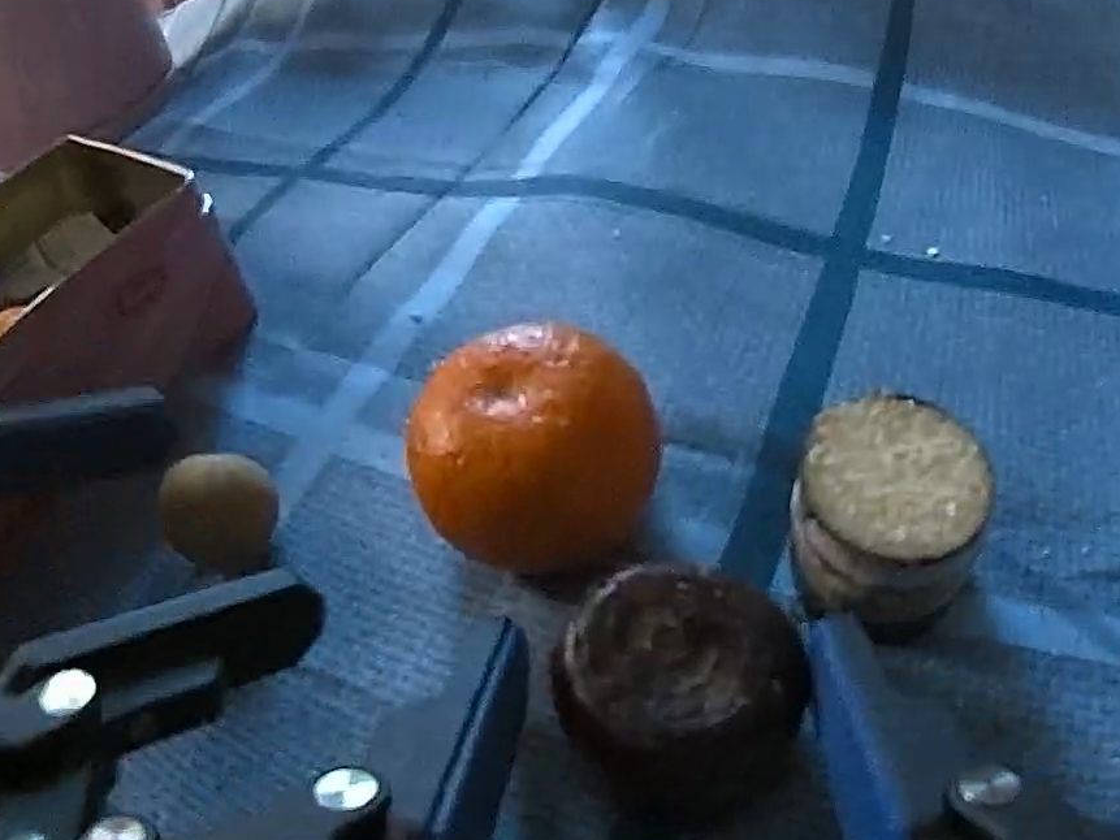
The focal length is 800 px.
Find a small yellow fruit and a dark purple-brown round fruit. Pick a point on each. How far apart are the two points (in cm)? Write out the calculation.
Small yellow fruit: at (217, 503), depth ≈ 14.1 cm
Dark purple-brown round fruit: at (680, 667), depth ≈ 10.9 cm
Difference in the image plane ≈ 9.3 cm
Depth difference = 14.1 − 10.9 = 3.2 cm
Distance = √(difference in the image plane² + depth difference²) = √(9.3² + 3.2²) = 9.8 cm
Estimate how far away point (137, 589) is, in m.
0.149
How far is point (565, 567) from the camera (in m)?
0.140
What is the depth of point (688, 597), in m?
0.115
